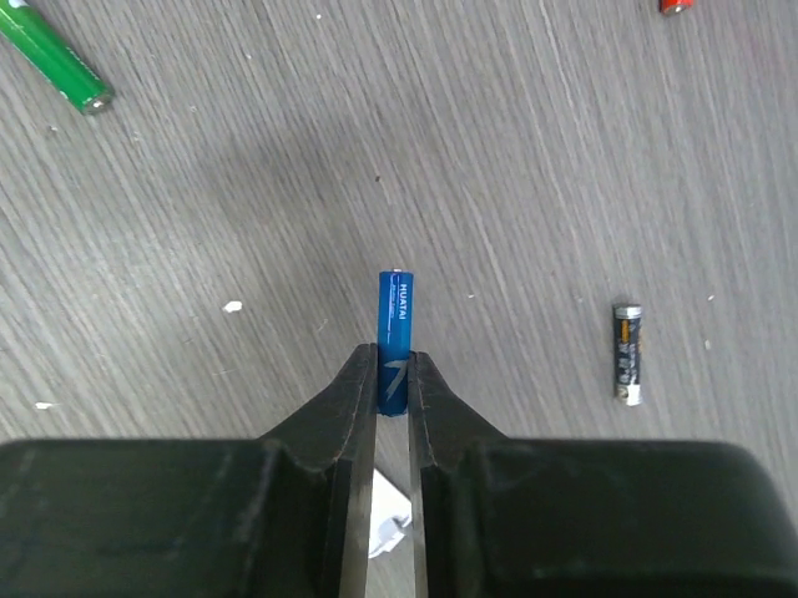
Q: Which one's nearer, the dark battery at <627, 314> or the blue battery at <394, 318>? Use a full sentence.
A: Between the dark battery at <627, 314> and the blue battery at <394, 318>, the one more in the foreground is the blue battery.
Q: What depth would a depth sensor at the camera report for the green battery at <23, 25>? Use a full sentence.
A: The distance between the lens and the green battery at <23, 25> is 124 mm.
